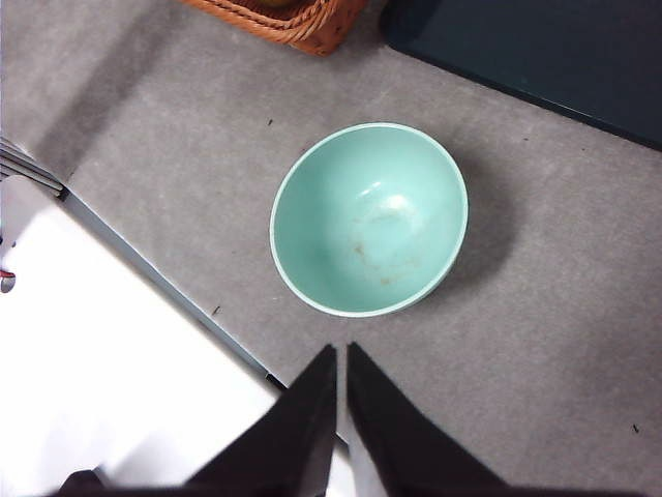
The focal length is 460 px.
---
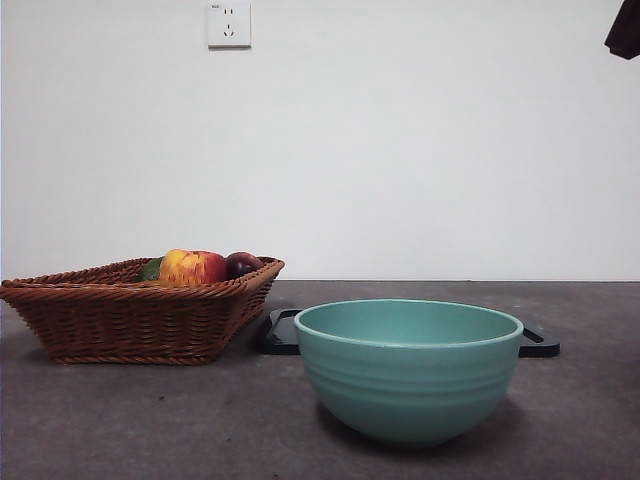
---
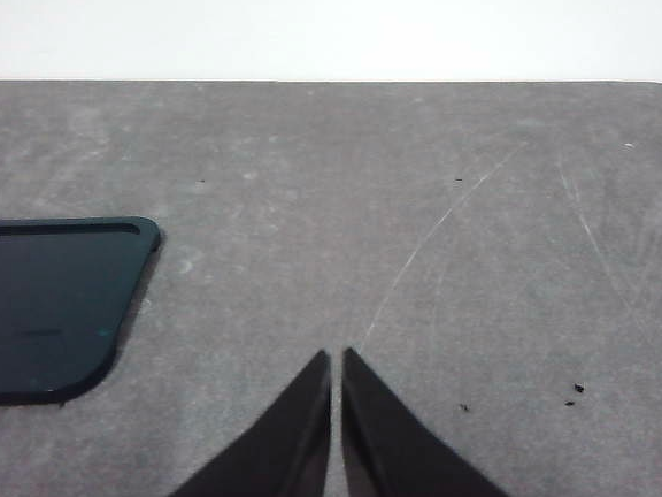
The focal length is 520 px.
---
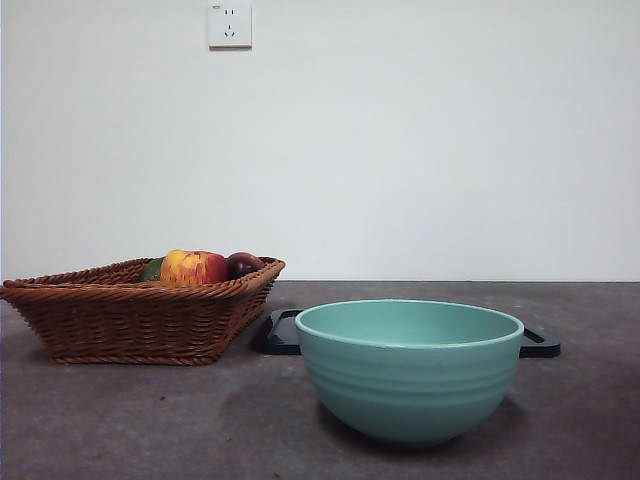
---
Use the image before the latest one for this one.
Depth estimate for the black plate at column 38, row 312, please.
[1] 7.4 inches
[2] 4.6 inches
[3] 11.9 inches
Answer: 3
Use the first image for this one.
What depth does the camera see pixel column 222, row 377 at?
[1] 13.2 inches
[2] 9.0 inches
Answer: 1
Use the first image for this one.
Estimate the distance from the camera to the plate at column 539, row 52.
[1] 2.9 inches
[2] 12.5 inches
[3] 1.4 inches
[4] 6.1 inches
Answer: 2
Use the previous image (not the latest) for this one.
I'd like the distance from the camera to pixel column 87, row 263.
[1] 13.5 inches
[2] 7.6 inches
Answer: 1
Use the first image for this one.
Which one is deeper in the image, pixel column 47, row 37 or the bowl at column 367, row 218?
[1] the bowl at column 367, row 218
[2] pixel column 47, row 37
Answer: 2
